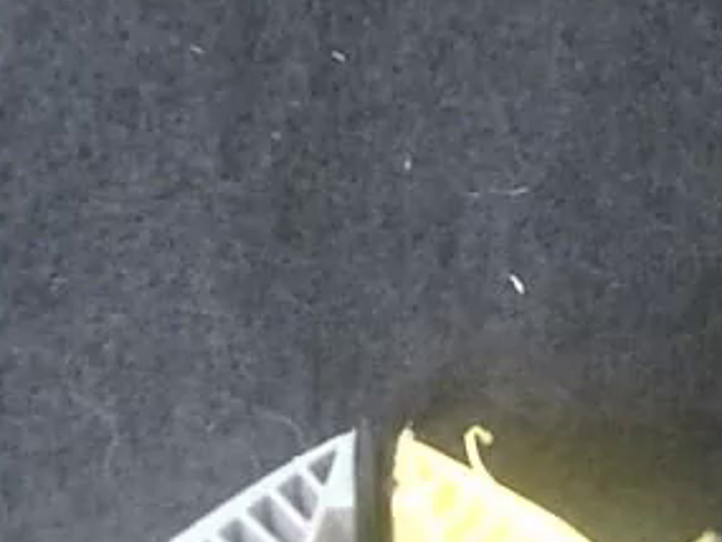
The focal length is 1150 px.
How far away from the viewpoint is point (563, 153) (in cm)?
13.1

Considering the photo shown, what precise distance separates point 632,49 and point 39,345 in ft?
0.249

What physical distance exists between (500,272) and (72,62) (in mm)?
55

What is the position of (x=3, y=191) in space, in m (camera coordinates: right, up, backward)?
(-0.040, 0.009, -0.137)

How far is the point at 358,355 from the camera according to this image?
5.19 inches

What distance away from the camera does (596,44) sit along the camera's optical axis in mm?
132

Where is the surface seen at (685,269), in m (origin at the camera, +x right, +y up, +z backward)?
(0.037, 0.000, -0.129)

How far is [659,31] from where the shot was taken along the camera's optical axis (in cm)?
13.1

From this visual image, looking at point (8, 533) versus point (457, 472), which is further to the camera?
point (8, 533)

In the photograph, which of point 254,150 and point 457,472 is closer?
point 457,472

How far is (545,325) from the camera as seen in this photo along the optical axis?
13.0 centimetres

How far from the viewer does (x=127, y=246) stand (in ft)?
0.444

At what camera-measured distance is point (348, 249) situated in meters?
0.133

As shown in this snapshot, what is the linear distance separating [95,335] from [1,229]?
16mm

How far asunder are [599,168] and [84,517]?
71 mm

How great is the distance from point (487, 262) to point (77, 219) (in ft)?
0.155

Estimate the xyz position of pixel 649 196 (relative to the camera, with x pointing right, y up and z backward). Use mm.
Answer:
(33, 9, -130)

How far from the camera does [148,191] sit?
0.136 metres

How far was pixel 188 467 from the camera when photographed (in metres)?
0.133

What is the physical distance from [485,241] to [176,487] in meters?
0.045
